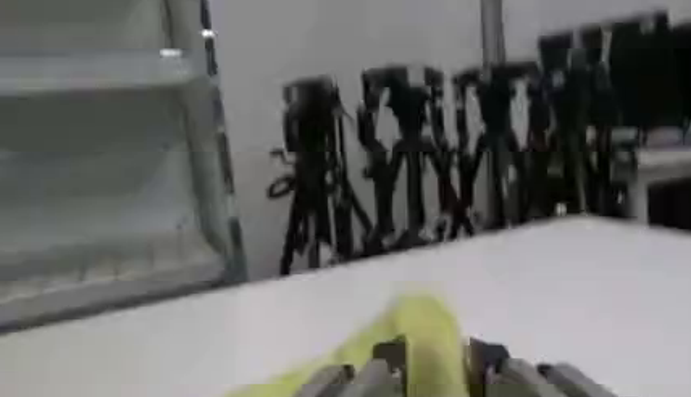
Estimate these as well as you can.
Ranking the point at 188,89 and the point at 612,296 by depth, the farther comes out as the point at 188,89.
In camera coordinates, the point at 556,186 has a depth of 60 inches.
Looking at the point at 493,39 and the point at 320,120, what sits nearer the lens is the point at 320,120.
Comparing the point at 428,284 and the point at 297,238, the more distant object is the point at 297,238.
The distance from the point at 556,186 to the point at 320,120 is 30 inches.
